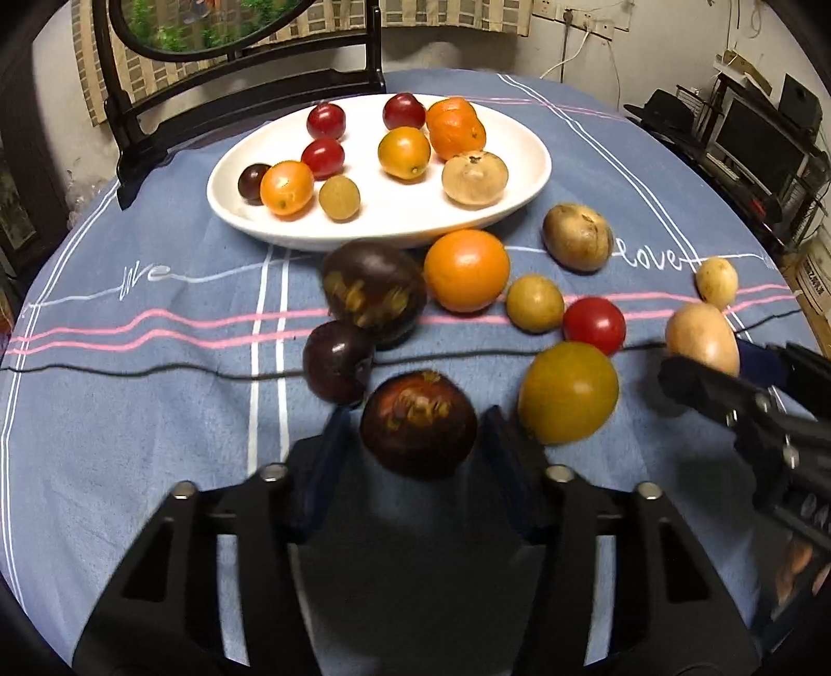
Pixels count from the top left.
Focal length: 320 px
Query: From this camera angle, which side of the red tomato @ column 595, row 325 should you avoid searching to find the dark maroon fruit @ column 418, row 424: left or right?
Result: Right.
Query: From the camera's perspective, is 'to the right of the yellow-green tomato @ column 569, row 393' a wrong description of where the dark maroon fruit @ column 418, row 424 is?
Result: Yes.
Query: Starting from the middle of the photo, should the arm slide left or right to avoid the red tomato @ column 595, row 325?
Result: Left.
